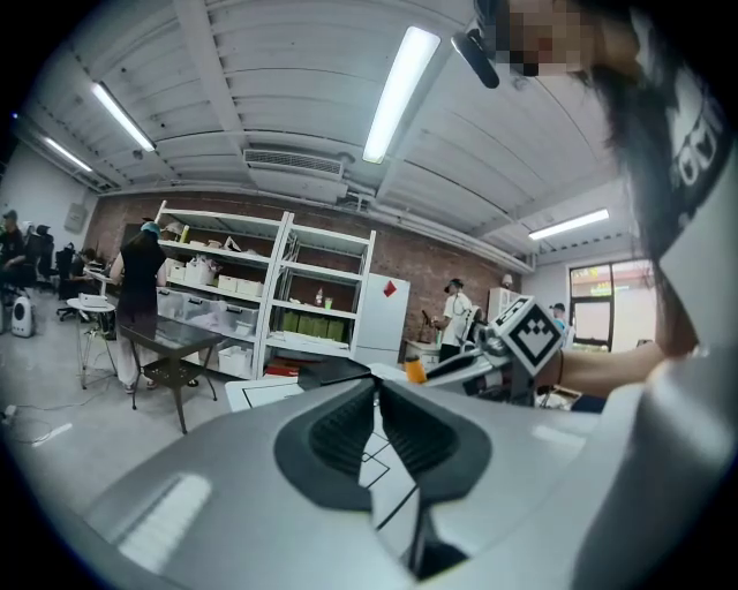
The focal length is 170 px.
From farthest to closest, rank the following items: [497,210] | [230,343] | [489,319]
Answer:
1. [489,319]
2. [497,210]
3. [230,343]

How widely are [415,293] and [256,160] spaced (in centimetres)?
297.5

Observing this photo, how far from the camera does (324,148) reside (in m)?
1.738

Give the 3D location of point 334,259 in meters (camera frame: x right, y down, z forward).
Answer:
(-0.569, -0.514, 2.514)

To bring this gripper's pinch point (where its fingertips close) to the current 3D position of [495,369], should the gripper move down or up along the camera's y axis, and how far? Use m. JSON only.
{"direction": "down", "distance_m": 0.033}

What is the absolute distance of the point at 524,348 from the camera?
147 millimetres

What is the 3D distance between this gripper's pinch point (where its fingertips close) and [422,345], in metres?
2.533

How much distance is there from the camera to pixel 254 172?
177.7 centimetres

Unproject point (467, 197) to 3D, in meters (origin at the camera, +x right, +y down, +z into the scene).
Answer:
(1.401, -1.446, 2.209)

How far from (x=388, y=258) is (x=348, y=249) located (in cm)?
69.4

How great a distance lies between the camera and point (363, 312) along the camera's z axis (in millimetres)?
1965

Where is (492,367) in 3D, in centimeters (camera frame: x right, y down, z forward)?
(13.7, 8.3, 16.8)

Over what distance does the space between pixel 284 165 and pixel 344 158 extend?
0.839 meters

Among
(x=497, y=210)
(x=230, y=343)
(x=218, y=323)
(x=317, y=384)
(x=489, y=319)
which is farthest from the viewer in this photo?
(x=489, y=319)

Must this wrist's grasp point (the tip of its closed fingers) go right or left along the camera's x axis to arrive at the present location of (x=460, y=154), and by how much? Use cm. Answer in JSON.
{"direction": "right", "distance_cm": 97.7}

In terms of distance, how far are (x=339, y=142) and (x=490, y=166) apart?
176.4 centimetres

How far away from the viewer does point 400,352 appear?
8.695ft

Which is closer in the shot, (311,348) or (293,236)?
(311,348)

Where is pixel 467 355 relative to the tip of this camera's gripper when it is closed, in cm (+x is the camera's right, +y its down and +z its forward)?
(13.2, 3.8, 12.3)

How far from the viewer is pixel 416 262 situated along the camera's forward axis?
2.859 m

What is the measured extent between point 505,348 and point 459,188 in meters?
2.570

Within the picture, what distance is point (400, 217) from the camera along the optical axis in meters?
2.483

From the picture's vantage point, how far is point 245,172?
2125mm

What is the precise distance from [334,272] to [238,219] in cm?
135.4

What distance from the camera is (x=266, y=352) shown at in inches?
79.17

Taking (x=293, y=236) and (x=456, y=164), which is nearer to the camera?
(x=456, y=164)
